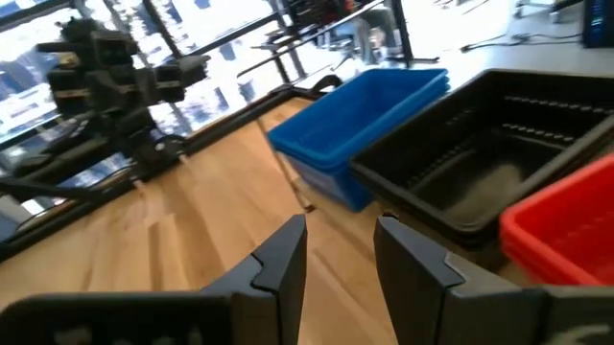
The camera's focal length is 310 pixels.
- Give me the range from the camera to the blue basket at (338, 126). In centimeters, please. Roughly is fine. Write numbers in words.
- Thirty-six centimetres
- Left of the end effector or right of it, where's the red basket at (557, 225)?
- Right
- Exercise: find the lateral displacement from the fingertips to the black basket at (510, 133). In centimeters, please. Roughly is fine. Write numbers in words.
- Right: sixteen centimetres
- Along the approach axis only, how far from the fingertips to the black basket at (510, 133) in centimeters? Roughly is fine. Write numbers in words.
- Seventeen centimetres
